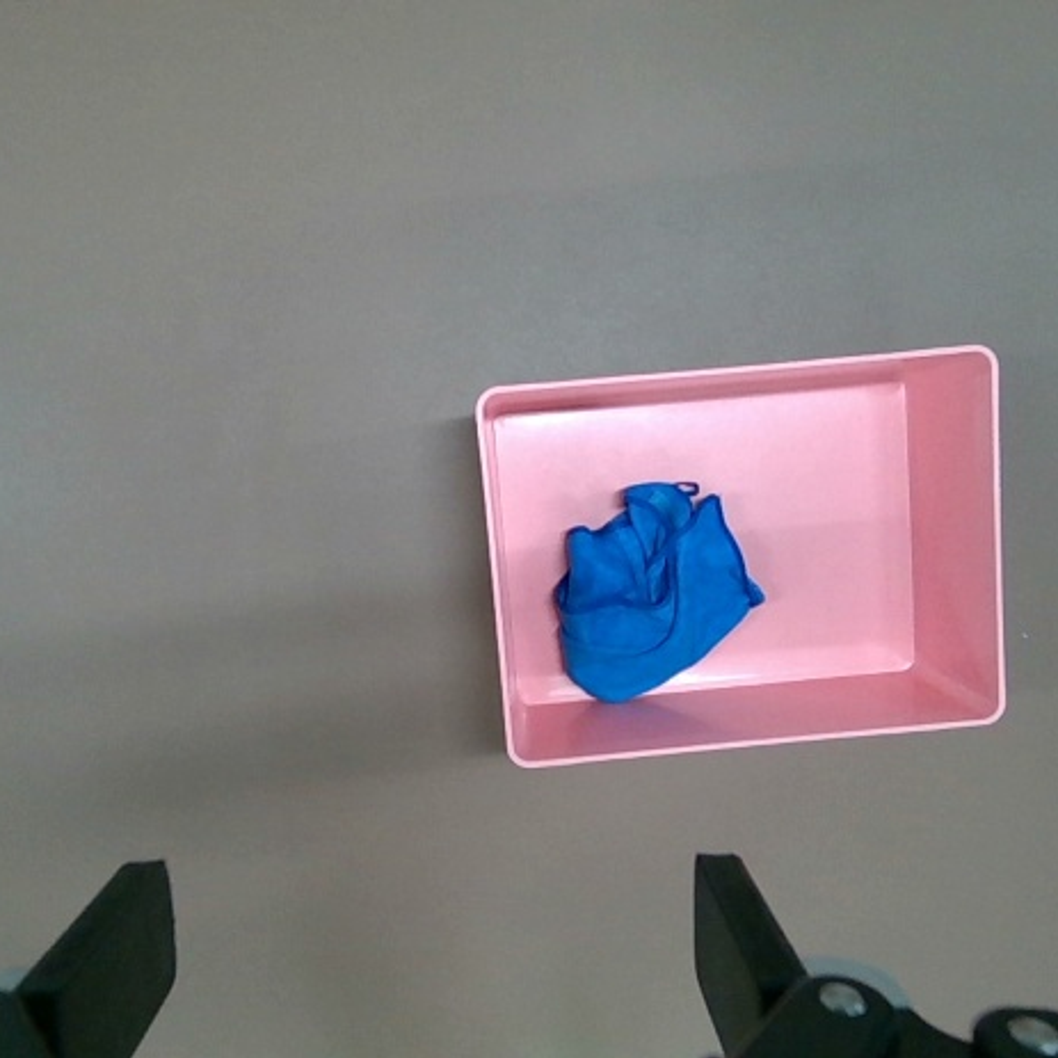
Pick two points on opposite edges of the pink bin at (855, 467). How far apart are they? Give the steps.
Physical size ≈ 33.7 cm
Edge pixels: (495, 578), (998, 535)
Apparent size = √((998 - 495)² + (578 - 535)²) = 505 px
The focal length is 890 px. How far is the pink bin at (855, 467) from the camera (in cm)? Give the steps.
Depth = focal length × physical size / apparent size = 890 × 33.7 / 505 = 59.4 cm
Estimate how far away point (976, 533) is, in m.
0.579
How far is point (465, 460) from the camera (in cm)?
64.0
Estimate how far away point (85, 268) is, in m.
0.623
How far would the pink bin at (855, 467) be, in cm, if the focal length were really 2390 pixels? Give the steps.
Depth = focal length × physical size / apparent size = 2390 × 33.7 / 505 = 159.5 cm
